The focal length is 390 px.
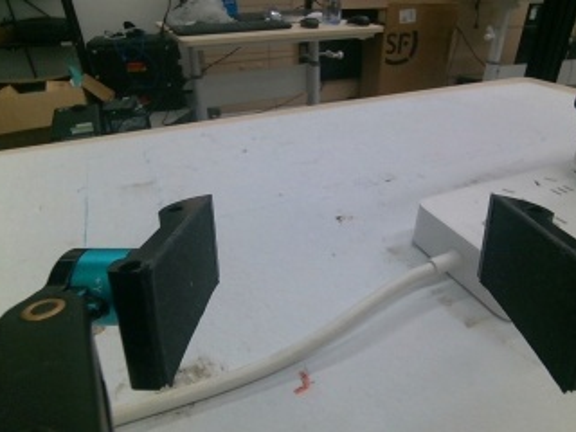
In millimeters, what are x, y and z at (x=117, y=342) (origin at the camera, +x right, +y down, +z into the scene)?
(-84, 63, 199)

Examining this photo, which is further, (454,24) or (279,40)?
(454,24)

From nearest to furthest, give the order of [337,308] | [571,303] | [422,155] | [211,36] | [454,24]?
[571,303]
[337,308]
[422,155]
[211,36]
[454,24]

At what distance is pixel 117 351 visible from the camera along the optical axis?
0.639ft

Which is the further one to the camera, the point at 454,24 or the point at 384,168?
the point at 454,24

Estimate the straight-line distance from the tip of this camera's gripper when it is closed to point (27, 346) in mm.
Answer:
78

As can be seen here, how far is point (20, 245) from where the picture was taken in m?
0.276

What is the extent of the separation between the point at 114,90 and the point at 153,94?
23.5 centimetres

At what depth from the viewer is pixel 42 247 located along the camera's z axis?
0.893 ft

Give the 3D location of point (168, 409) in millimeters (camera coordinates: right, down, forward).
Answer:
(-50, 81, 167)

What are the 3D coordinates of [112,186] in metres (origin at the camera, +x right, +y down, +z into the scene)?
(-0.149, -0.025, 0.345)

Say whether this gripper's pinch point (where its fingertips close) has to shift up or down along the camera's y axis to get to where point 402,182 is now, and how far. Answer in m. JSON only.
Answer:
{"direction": "up", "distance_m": 0.036}

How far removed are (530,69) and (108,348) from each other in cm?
161.5

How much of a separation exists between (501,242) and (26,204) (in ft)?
1.140

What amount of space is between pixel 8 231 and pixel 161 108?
100.45 inches

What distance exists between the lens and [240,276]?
0.781 feet

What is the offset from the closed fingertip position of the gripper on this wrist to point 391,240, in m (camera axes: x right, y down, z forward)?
(0.053, 0.009, 0.150)

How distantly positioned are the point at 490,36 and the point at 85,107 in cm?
202.8

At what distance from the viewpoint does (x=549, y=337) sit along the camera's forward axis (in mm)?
77

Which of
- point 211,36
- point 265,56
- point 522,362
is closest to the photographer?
point 522,362

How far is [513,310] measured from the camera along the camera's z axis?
92 millimetres

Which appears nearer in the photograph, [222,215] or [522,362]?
[522,362]

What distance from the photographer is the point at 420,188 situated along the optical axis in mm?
323

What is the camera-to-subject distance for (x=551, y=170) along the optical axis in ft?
0.911

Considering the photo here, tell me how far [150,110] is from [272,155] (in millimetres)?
2511

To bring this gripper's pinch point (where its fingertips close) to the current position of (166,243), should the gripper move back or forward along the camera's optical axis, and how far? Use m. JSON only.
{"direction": "back", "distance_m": 0.034}

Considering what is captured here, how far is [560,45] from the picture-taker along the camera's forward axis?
125.3 centimetres
